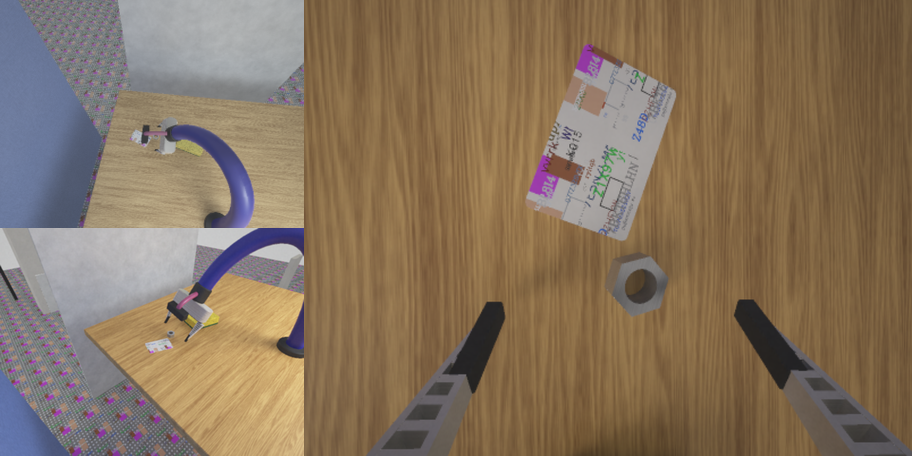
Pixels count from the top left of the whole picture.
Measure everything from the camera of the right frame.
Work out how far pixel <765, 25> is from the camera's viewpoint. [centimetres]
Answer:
15.3
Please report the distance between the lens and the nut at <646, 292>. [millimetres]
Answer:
134
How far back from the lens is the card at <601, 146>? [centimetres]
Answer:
12.8
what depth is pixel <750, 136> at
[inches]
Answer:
6.1
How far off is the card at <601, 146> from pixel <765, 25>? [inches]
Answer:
5.0
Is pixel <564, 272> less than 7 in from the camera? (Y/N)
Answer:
Y.
